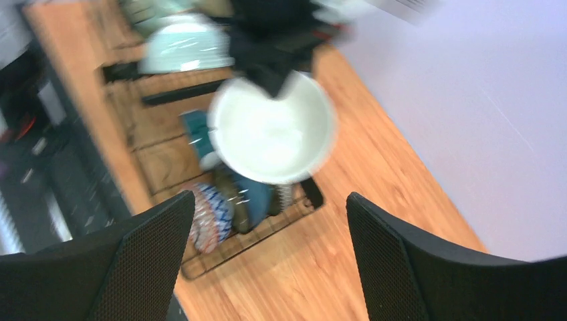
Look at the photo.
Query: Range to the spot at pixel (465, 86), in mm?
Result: about 662mm
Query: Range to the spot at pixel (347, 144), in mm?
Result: about 736mm
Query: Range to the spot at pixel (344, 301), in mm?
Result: about 561mm
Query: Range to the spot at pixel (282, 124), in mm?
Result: about 324mm
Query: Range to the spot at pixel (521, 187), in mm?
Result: about 650mm
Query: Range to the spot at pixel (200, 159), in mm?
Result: about 473mm
